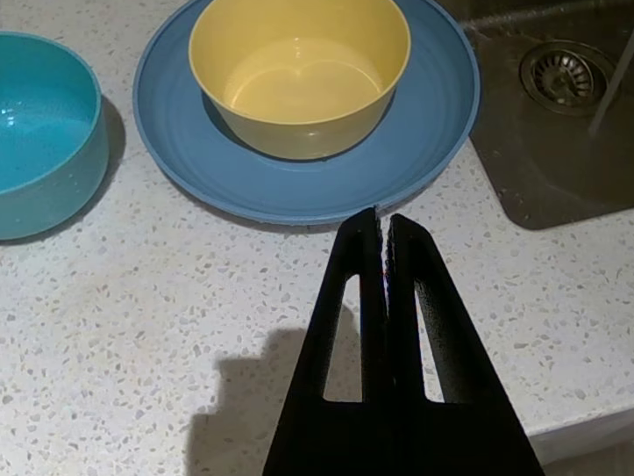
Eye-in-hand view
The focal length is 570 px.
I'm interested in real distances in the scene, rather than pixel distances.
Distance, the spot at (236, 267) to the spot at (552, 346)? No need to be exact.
roughly 17 centimeters
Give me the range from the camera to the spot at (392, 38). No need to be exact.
roughly 35 centimeters
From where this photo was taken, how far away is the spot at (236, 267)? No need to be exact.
roughly 32 centimeters
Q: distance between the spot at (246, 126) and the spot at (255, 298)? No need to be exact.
roughly 10 centimeters
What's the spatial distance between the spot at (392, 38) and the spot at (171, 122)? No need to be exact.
roughly 14 centimeters
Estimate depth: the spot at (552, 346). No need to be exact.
roughly 29 centimeters
